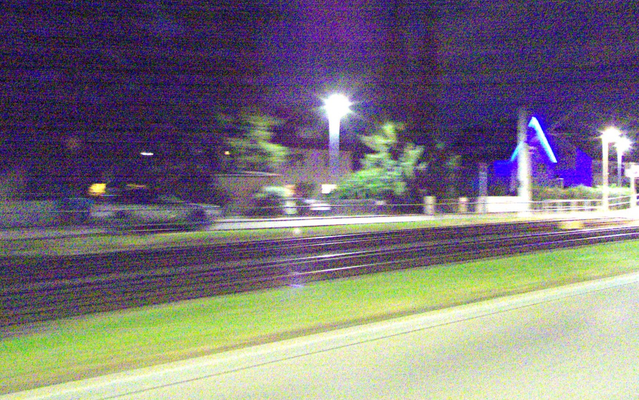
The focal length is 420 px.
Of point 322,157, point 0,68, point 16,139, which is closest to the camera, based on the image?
point 16,139

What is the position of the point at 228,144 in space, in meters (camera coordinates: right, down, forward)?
(-5.18, -3.02, 23.81)

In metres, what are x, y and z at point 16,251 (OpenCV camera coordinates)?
(-7.75, 1.27, 10.81)

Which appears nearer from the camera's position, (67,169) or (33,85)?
(33,85)

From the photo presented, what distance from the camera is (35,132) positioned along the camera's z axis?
686 inches

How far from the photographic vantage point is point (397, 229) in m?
14.4

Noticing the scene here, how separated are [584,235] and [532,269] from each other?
7892mm

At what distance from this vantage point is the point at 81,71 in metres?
19.7

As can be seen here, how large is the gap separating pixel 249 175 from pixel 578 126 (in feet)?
223

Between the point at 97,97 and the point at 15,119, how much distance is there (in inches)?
149

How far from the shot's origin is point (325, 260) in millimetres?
9642

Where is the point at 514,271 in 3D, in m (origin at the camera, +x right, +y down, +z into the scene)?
(3.15, 1.10, 6.90)

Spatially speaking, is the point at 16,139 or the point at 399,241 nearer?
the point at 399,241

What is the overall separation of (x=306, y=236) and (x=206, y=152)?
43.0ft

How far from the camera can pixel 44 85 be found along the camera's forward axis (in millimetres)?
18423

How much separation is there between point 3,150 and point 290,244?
1314 centimetres

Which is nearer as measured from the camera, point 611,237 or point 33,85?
point 611,237

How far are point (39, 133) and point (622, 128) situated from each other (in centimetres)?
8880

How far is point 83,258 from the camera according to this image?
34.4ft

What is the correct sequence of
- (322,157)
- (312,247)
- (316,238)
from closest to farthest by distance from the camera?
1. (312,247)
2. (316,238)
3. (322,157)

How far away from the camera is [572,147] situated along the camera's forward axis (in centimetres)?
6396

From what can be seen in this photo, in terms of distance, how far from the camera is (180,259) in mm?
10176

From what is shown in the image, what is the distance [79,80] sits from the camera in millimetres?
20730
